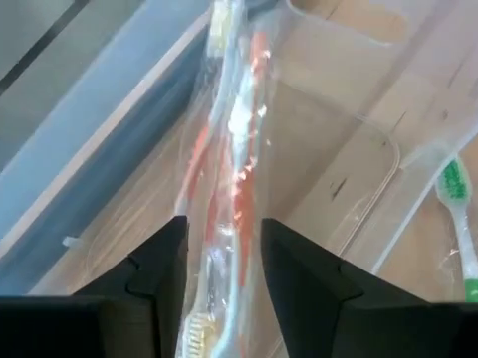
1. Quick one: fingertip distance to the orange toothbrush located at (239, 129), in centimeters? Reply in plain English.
The fingertips are 6.5 cm from the orange toothbrush located at (239, 129).
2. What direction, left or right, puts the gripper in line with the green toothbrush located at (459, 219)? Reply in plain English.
Right, as far as I can tell.
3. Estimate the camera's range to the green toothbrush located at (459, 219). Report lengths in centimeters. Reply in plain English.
I'd estimate 16.1 cm.
